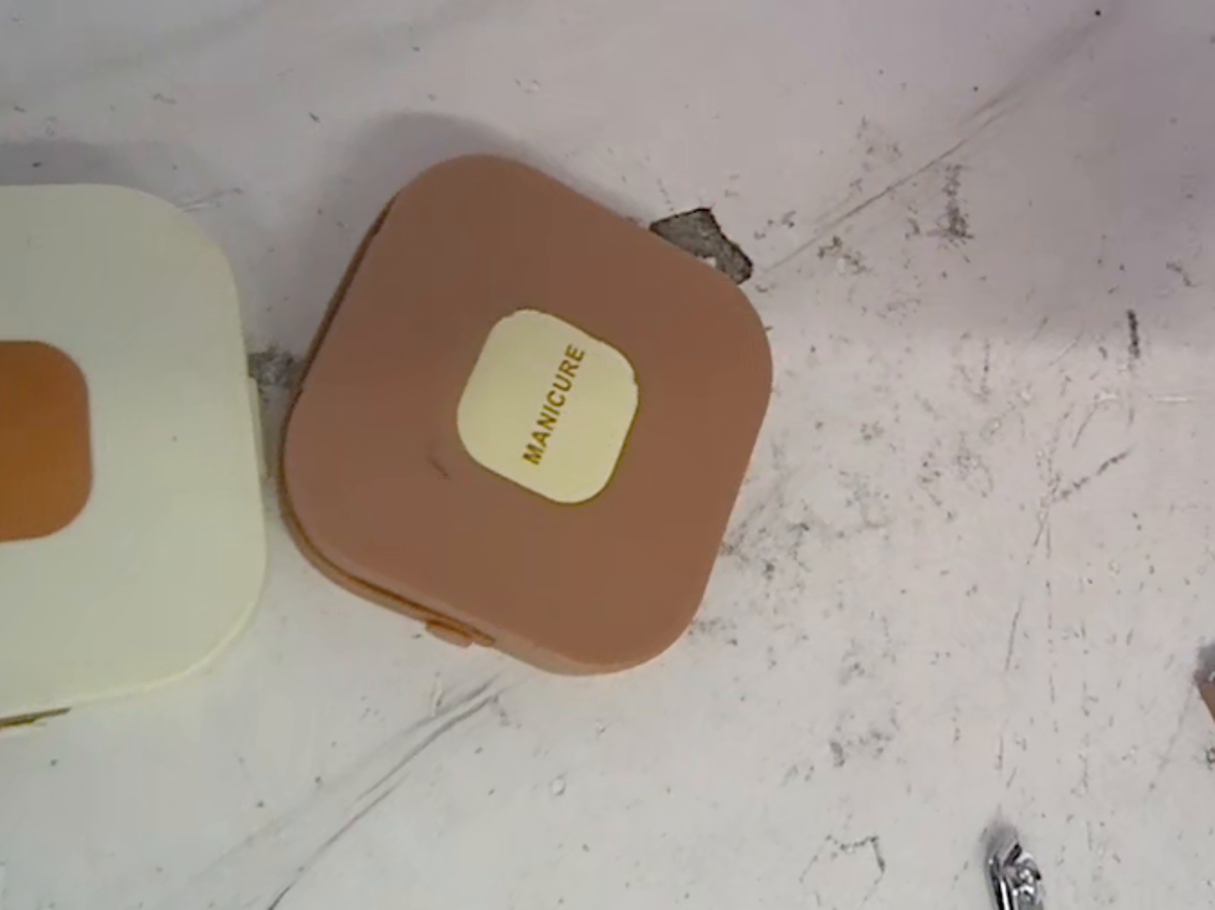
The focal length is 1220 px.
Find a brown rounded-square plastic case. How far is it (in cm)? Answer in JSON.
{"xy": [554, 581], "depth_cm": 28.9}
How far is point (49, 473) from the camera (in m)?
0.256
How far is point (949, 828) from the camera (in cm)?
34.7
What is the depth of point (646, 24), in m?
0.363
